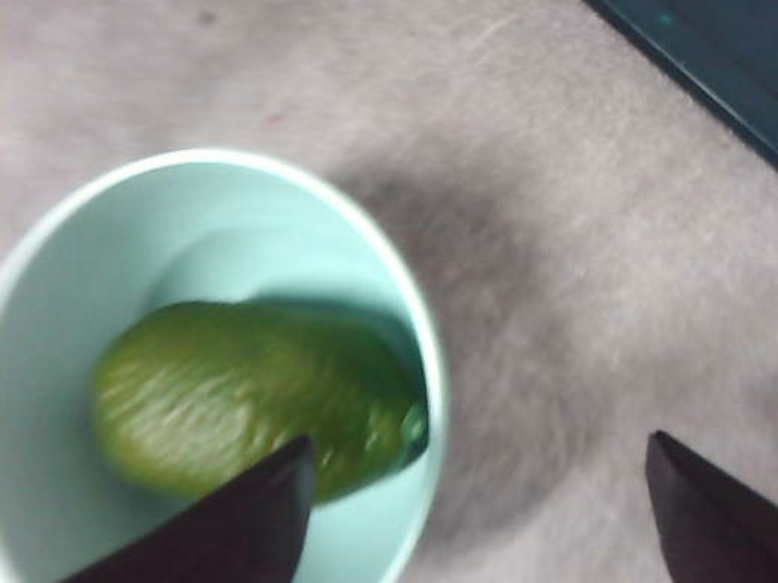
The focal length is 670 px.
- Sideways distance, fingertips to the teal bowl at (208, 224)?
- 0.073 m left
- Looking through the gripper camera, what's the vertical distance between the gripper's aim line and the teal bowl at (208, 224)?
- 0.024 m up
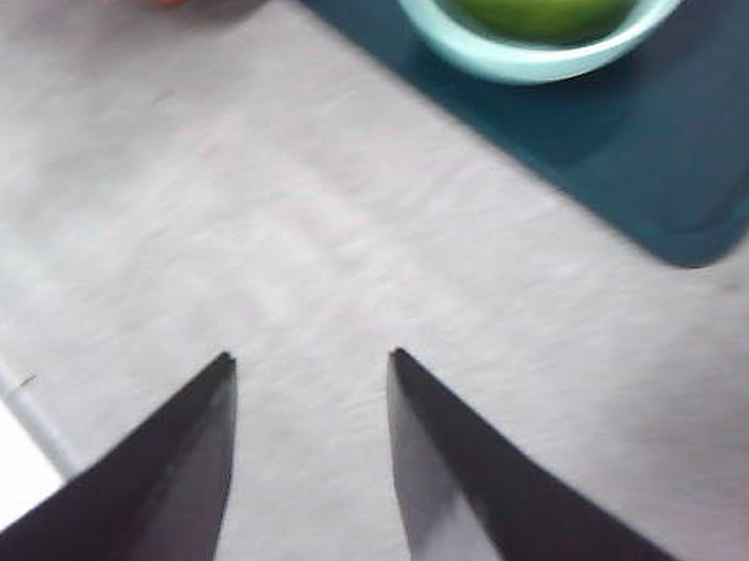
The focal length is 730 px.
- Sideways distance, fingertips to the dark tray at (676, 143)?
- 0.160 m right
